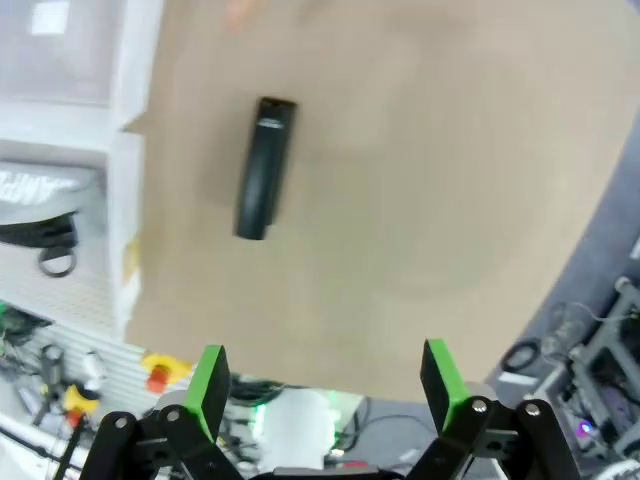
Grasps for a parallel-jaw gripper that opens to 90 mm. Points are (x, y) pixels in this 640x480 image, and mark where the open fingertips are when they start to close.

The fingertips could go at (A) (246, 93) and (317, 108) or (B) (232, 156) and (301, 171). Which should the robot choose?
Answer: B

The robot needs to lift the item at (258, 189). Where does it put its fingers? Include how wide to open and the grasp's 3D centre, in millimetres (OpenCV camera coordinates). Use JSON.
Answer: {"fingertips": [[237, 160], [296, 172]], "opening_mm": 52, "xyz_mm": [-47, -67, 299]}

